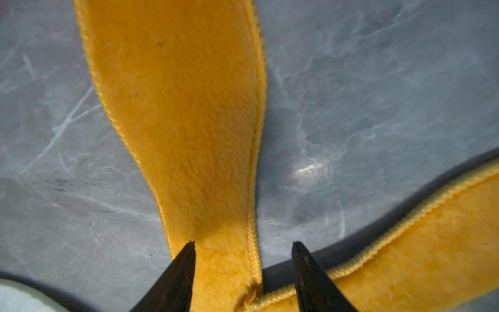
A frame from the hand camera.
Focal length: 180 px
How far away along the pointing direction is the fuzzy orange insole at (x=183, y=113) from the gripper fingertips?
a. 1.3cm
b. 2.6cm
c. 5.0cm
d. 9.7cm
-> b
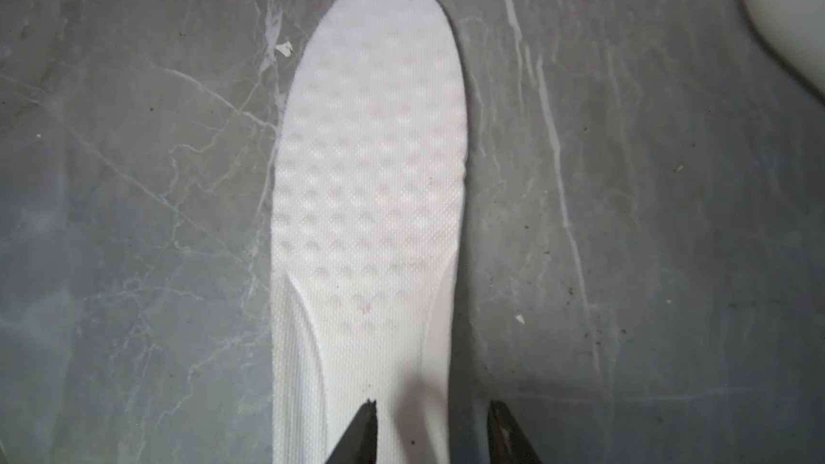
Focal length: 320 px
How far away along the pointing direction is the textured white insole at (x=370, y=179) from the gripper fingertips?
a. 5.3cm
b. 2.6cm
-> a
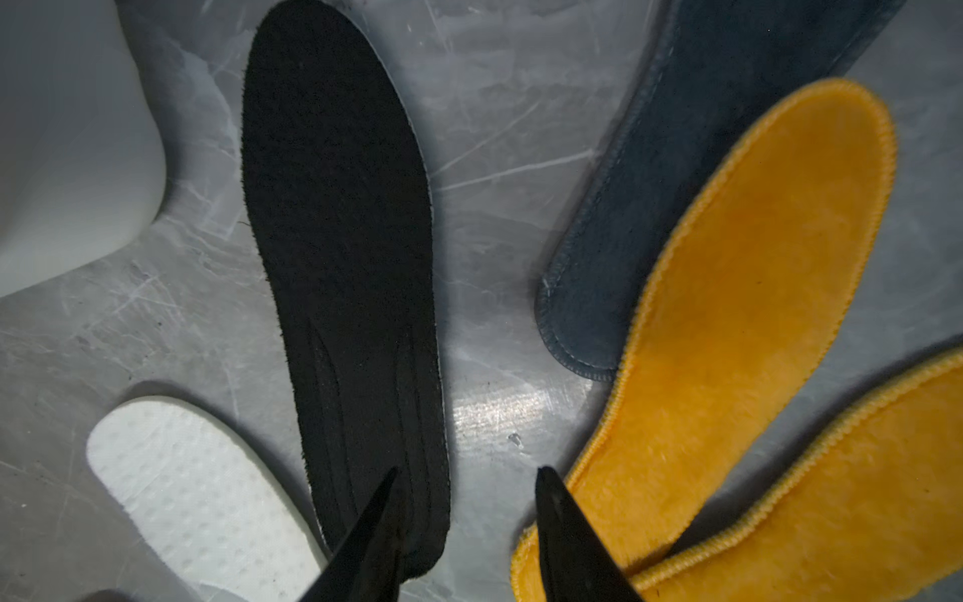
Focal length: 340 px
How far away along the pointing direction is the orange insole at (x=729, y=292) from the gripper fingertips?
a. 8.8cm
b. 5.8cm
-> b
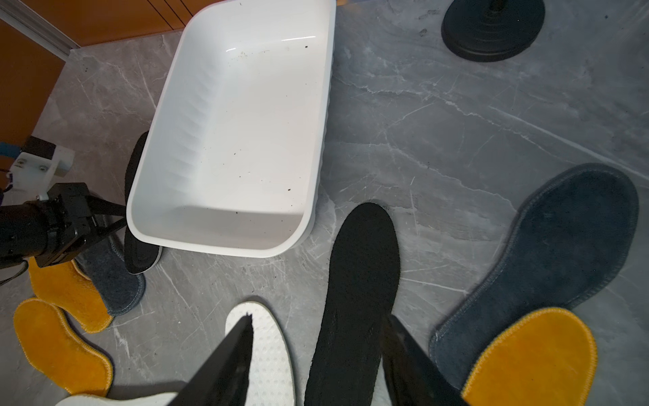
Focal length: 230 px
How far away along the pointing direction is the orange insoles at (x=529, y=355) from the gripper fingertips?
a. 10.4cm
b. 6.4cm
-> b
